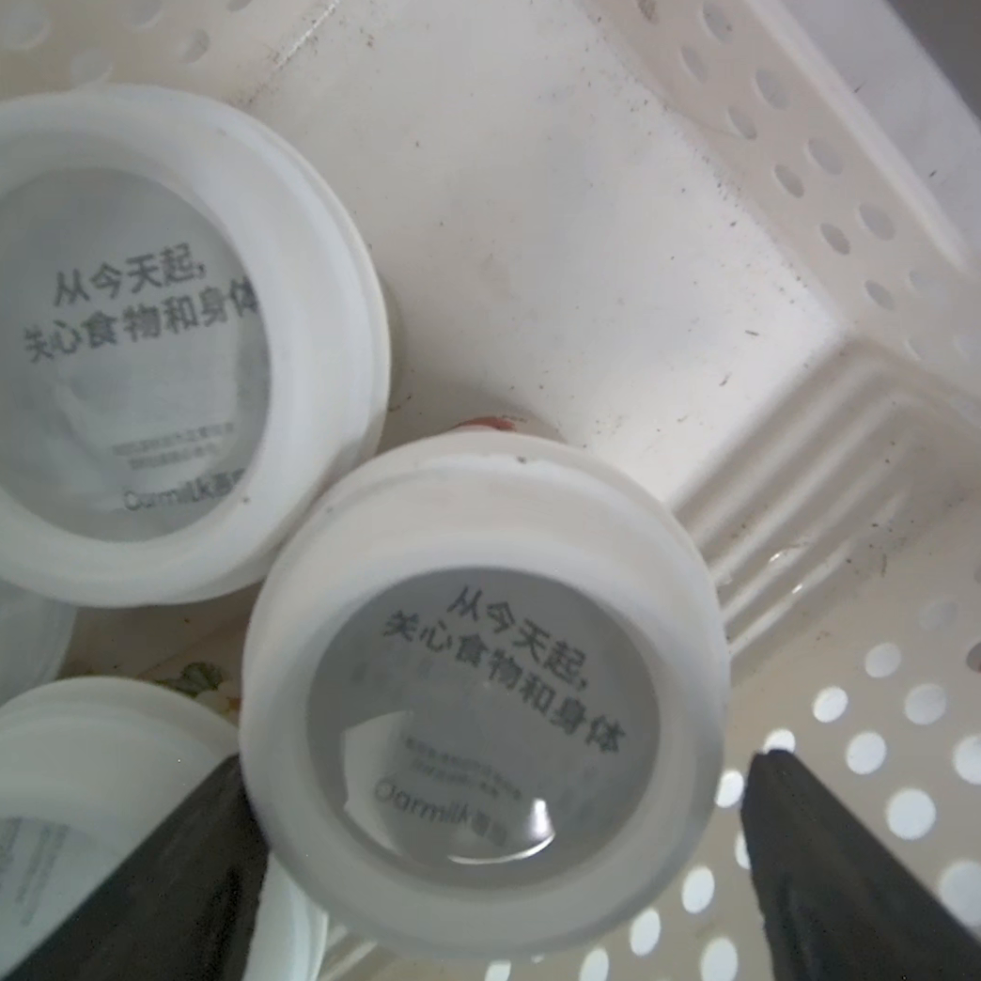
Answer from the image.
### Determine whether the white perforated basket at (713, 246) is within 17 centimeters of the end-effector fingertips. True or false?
true

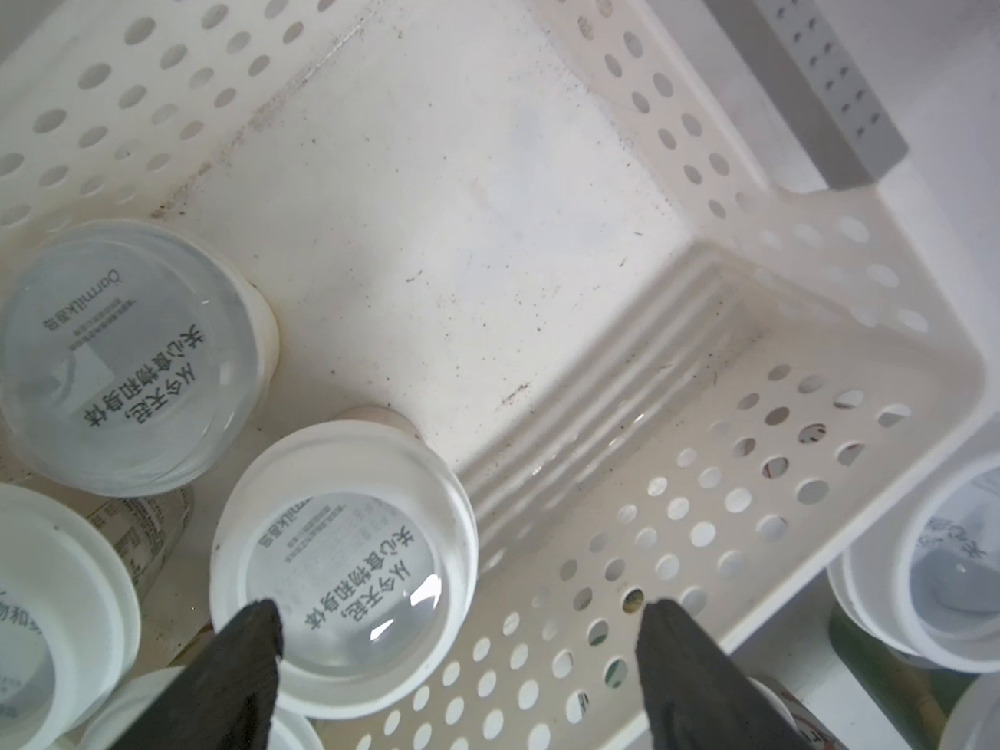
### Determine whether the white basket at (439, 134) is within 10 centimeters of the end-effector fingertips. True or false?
false

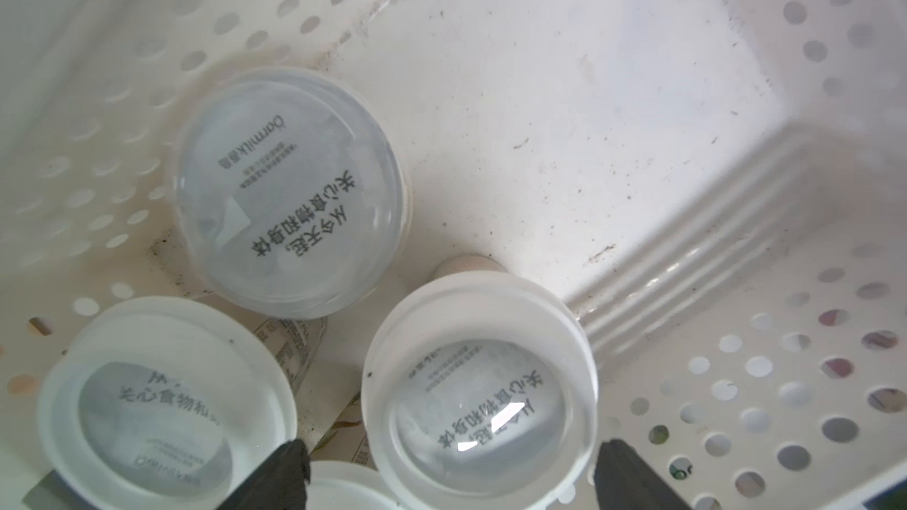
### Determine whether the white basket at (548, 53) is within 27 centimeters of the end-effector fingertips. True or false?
true

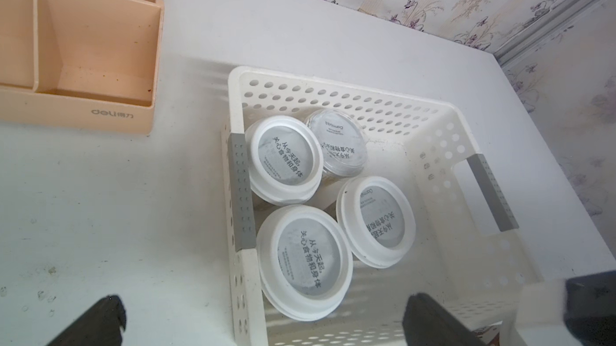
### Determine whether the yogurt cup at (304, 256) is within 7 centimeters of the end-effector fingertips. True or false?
false

